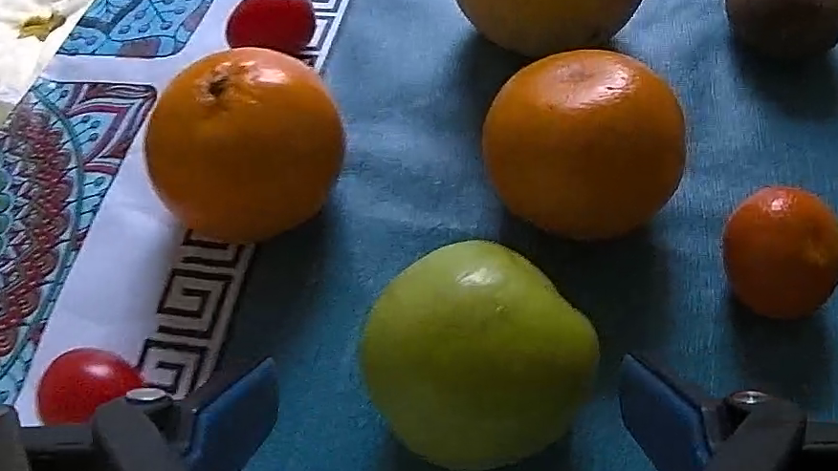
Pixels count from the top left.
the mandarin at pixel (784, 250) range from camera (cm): 17
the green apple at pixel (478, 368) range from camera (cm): 14
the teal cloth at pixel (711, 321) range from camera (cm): 19
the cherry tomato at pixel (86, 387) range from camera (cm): 16
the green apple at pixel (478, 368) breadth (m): 0.05
